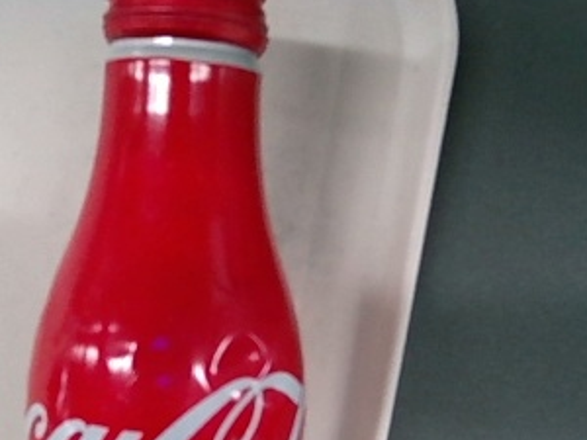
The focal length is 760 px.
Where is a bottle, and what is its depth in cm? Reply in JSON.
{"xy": [163, 386], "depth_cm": 11.7}
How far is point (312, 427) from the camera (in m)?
0.198
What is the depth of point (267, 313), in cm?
12.5
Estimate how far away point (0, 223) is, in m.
0.194
